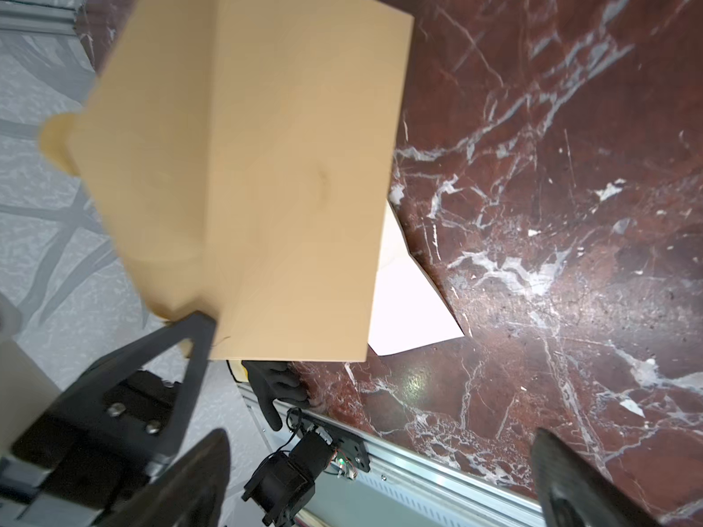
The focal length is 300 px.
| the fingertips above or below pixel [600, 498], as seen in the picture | Above. |
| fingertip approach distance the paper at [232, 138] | 11.9 cm. |
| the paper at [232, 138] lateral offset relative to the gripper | Left 8.4 cm. |
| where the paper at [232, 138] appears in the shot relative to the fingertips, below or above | Above. |
